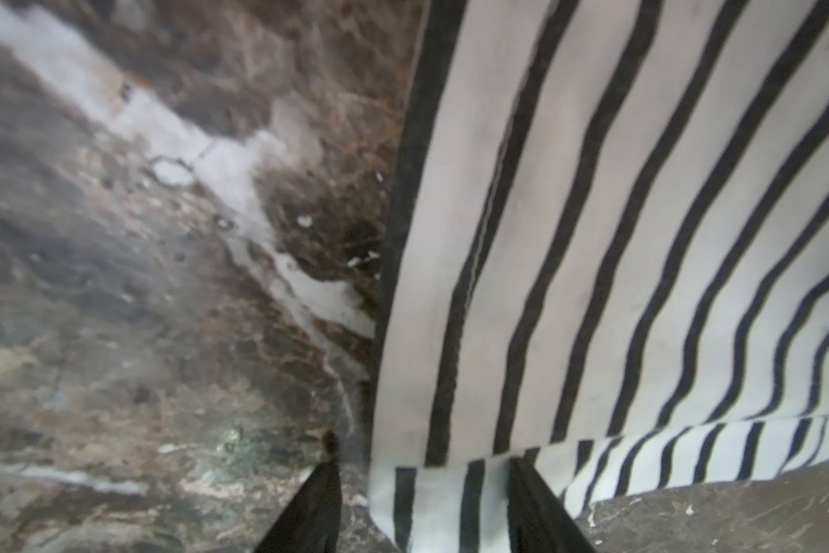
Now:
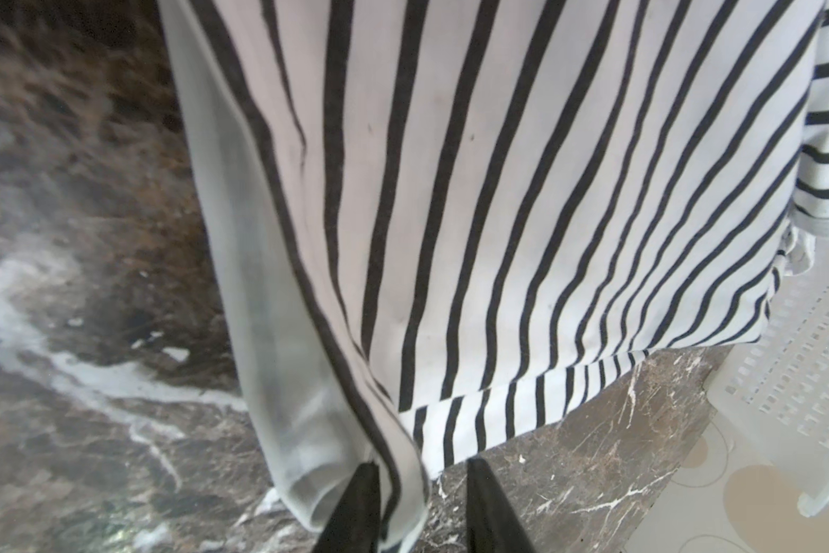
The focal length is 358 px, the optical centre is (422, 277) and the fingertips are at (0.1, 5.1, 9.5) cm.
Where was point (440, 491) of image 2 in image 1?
[590, 518]
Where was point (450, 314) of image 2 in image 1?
[695, 314]
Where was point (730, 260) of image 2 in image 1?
out of view
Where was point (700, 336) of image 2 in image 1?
out of view
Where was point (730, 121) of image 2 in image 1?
out of view
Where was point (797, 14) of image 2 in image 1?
out of view
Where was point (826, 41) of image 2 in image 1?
out of view
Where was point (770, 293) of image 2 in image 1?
out of view
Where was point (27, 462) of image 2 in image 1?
[233, 365]
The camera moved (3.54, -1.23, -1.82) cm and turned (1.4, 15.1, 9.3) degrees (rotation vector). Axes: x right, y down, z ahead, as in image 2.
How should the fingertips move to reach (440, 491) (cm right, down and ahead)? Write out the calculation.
Match in image 1: (590, 518)
Lens distortion: small
Corrected for the turn = (590, 518) rotated by (-1.4, -15.1, -9.3) degrees = (521, 487)
Parallax in x = 521 − 440 = 81 px
Pixels from centre = 521 − 422 = 99 px
Depth = (focal length × move right − pixels from centre × move ahead) ÷ parallax = (358 × 3.54 − 99 × (-1.82)) ÷ 81 = (1267.32 − (-180.18)) ÷ 81 = 1447.5 ÷ 81 = 17.9 cm
Right of the camera ≈ 0.9 cm
Down from the camera ≈ 10.0 cm
Offset = (right, down, depth) − fingertips = (0.9, 10.0, 17.9) − (0.1, 5.1, 9.5) = (0.8, 4.9, 8.4) cm
Between the fingers? no
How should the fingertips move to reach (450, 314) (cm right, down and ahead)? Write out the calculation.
Match in image 1: (695, 314)
Lens distortion: small
Corrected for the turn = (695, 314) rotated by (-1.4, -15.1, -9.3) degrees = (571, 286)
Parallax in x = 571 − 450 = 121 px
Pixels from centre = 571 − 422 = 149 px
Depth = (focal length × move right − pixels from centre × move ahead) ÷ parallax = (358 × 3.54 − 149 × (-1.82)) ÷ 121 = (1267.32 − (-271.18)) ÷ 121 = 1538.5 ÷ 121 = 12.7 cm
Right of the camera = (x − centre x) × depth ÷ focal length = (450 − 422) × 12.7 ÷ 358 = 1.0 cm
Down from the camera = (y − centre y) × depth ÷ focal length = (314 − 277) × 12.7 ÷ 358 = 1.3 cm
Offset = (right, down, depth) − fingertips = (1.0, 1.3, 12.7) − (0.1, 5.1, 9.5) = (0.9, -3.8, 3.2) cm
Between the fingers? no
